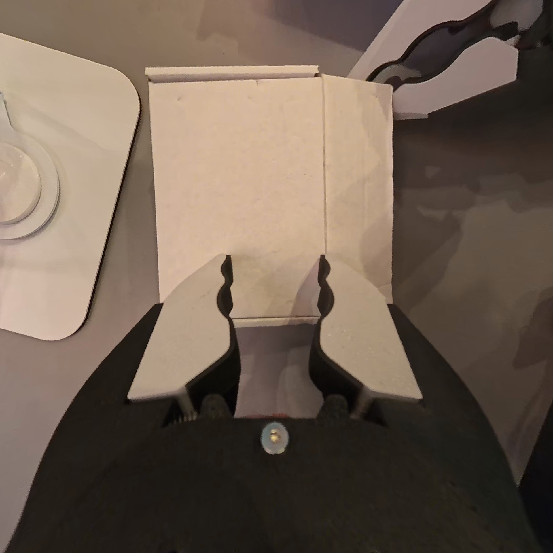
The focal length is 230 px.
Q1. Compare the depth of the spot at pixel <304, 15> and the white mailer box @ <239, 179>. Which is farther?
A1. The spot at pixel <304, 15>

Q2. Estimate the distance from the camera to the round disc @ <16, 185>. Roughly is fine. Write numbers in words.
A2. One hundred eighty-one millimetres

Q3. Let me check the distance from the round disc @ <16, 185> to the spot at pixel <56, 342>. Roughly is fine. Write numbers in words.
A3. One hundred twenty-eight millimetres

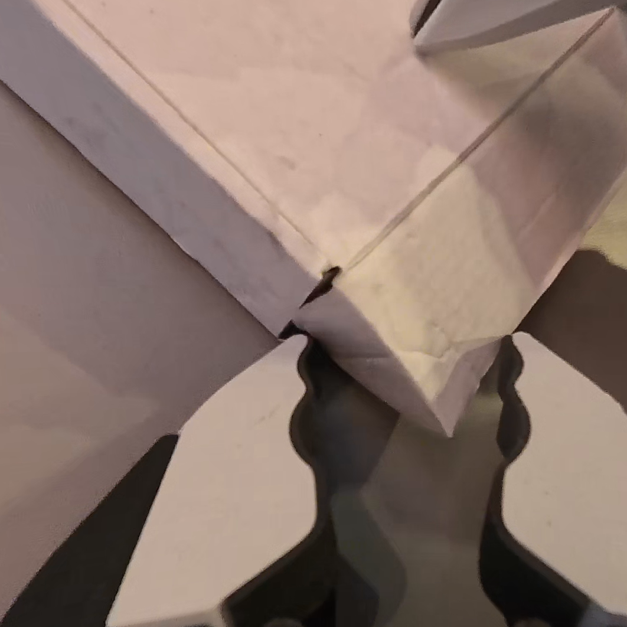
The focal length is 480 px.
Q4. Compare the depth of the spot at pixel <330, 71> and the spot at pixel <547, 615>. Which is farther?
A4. The spot at pixel <330, 71>

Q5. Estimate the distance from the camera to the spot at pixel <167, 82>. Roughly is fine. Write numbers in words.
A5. One hundred eight millimetres

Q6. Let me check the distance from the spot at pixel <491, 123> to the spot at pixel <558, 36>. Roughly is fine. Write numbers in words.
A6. Forty-five millimetres

